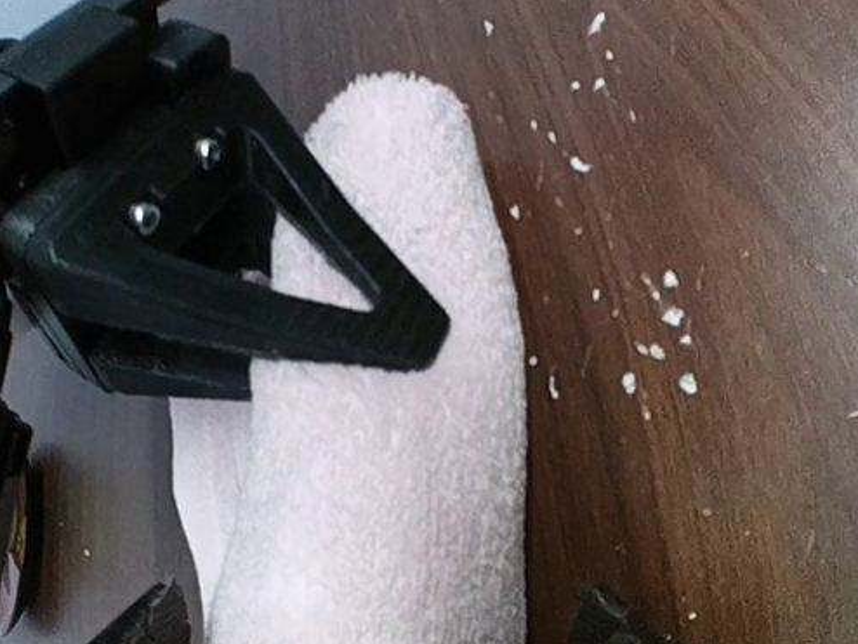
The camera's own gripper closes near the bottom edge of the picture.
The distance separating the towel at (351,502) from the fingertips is 1 in.
